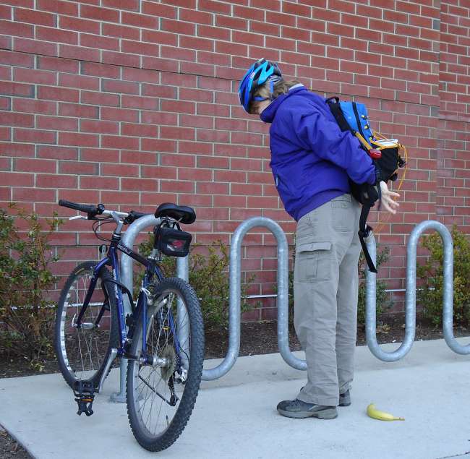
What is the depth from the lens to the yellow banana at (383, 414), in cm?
357.6
